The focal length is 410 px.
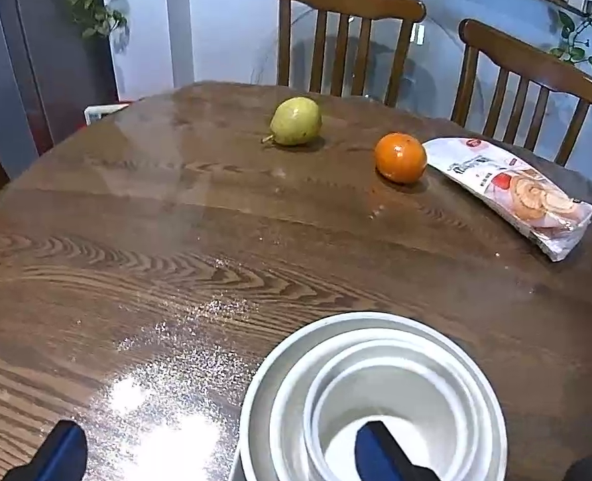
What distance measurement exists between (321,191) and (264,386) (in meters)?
0.270

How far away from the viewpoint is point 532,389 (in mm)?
283

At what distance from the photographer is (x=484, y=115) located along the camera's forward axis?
129.6cm

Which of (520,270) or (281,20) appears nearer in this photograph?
(520,270)

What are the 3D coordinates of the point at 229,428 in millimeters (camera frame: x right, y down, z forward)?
(-40, 117, 233)

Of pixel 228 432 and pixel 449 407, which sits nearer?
pixel 449 407

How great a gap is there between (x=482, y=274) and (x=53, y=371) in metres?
0.386

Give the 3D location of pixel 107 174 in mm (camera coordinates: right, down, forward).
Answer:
(-207, -82, 420)

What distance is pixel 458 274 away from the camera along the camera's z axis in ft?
1.197

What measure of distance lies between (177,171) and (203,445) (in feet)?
0.987

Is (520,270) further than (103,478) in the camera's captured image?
Yes

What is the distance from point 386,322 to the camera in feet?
0.730

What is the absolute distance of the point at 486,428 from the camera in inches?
6.95

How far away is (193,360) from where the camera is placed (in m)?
0.266

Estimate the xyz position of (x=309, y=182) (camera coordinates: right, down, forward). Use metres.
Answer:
(0.015, -0.062, 0.437)

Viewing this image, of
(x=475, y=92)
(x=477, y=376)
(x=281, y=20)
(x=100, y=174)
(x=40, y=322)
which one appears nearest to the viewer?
(x=477, y=376)

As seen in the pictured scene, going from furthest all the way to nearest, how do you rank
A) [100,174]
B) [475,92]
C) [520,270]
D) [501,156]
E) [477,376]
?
[475,92] → [501,156] → [100,174] → [520,270] → [477,376]

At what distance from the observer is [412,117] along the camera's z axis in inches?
24.06

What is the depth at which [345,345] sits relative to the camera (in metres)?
0.207

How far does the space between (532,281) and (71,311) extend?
437 millimetres

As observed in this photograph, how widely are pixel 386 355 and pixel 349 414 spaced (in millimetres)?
40

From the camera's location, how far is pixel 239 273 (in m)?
0.330

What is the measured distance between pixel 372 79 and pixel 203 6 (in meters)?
0.636
